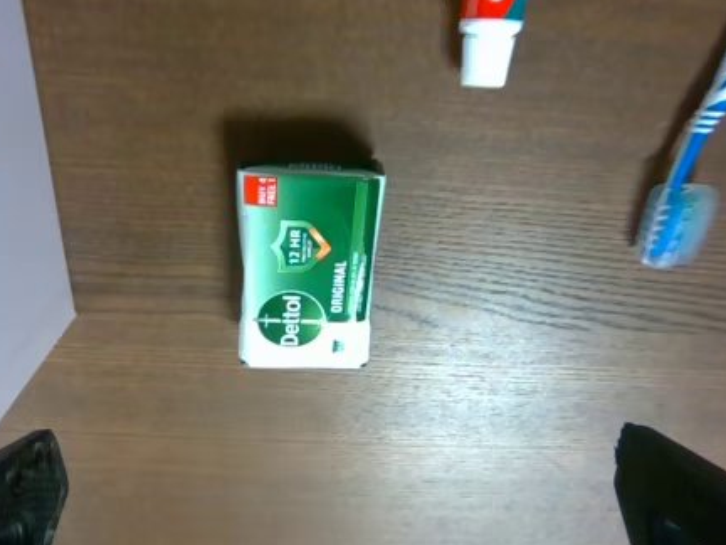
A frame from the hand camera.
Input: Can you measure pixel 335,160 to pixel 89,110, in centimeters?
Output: 10.0 cm.
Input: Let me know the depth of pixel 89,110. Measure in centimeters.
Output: 20.8 cm.
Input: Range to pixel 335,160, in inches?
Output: 9.0 in.
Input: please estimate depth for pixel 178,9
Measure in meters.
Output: 0.197 m.
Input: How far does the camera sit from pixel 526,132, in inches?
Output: 9.1 in.
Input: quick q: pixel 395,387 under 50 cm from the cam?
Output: Yep.
